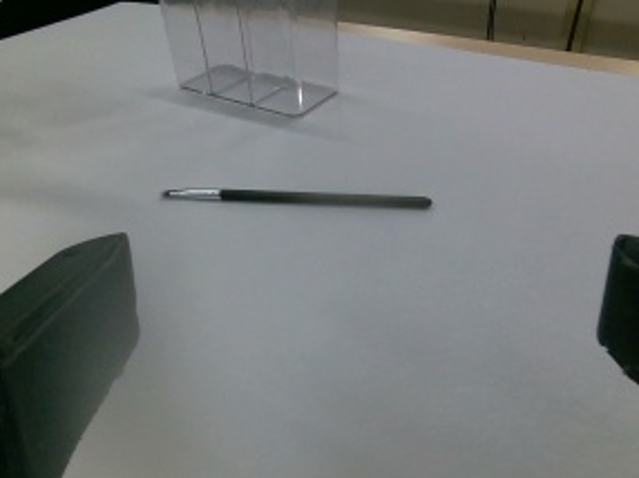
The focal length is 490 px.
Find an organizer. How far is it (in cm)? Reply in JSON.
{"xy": [246, 1], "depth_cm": 31.3}
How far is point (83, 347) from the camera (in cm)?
7.1
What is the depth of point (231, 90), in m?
0.37
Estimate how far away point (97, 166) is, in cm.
31.0
